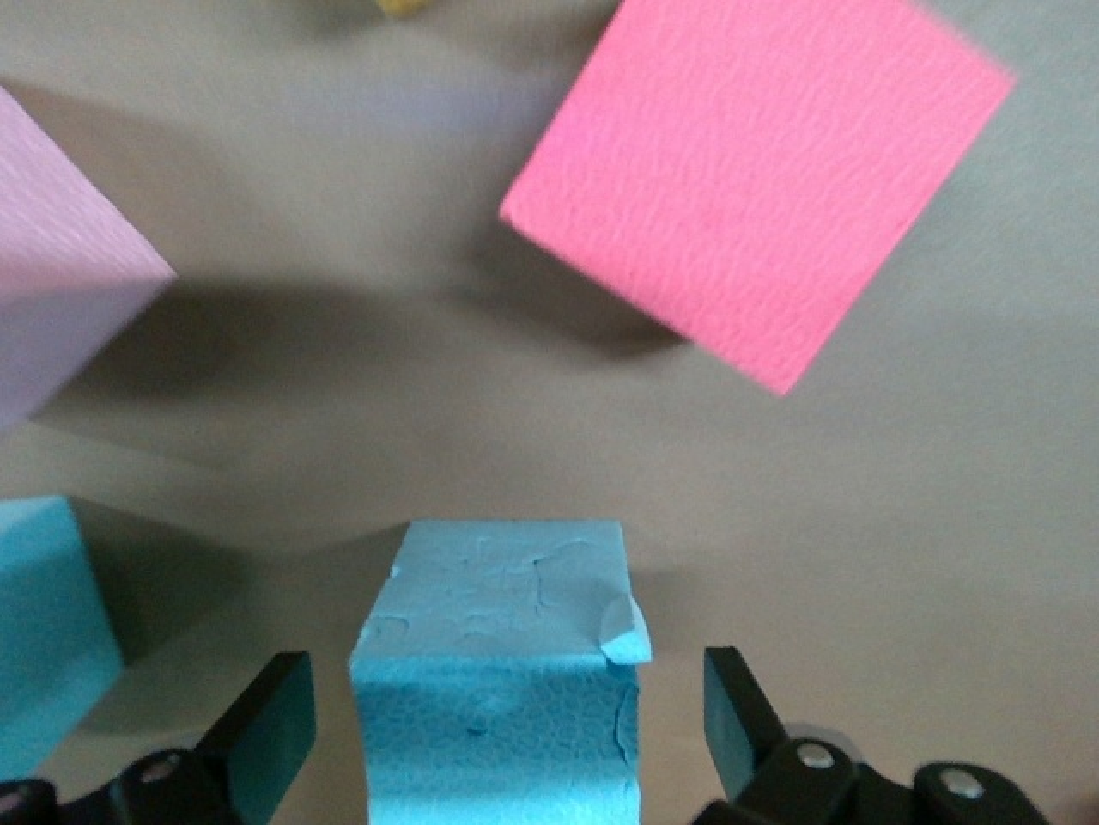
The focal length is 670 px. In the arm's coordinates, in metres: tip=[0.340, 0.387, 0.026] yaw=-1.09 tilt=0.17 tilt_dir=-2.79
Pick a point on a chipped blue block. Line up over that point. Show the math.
Chipped blue block: at (502, 648)
Where the gripper would land: (509, 657)
Offset right in the image ≈ 0.002 m
Offset up in the image ≈ 0.023 m
Image right, in the arm's axes = (cos(yaw), sin(yaw)) = (cos(-1.09), sin(-1.09)) = (0.462, -0.887)
Image up, in the arm's axes = (-sin(yaw), cos(yaw)) = (0.887, 0.462)
Move = offset right × image right + offset up × image up = 0.002 × (0.462, -0.887) + 0.023 × (0.887, 0.462) = (0.021, 0.009) m
Target = tip + move = (0.340, 0.387) + (0.021, 0.009) = (0.361, 0.396) m
Length of the move = √(0.021² + 0.009²) = 0.023 m
Lined up before moving (within 0.02 m)? 0.023 ≥ 0.02, so no
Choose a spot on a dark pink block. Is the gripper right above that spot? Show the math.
Dark pink block: at (734, 164)
Where the gripper would land: (509, 657)
Offset right in the image ≈ 0.041 m
Offset up in the image ≈ 0.112 m
Image right, in the arm's axes = (cos(yaw), sin(yaw)) = (cos(-1.09), sin(-1.09)) = (0.462, -0.887)
Image up, in the arm's axes = (-sin(yaw), cos(yaw)) = (0.887, 0.462)
Move = offset right × image right + offset up × image up = 0.041 × (0.462, -0.887) + 0.112 × (0.887, 0.462) = (0.118, 0.015) m
Target = tip + move = (0.340, 0.387) + (0.118, 0.015) = (0.458, 0.402) m
Length of the move = √(0.118² + 0.015²) = 0.119 m
Lined up (within 0.02 m)? 0.119 ≥ 0.02, so no
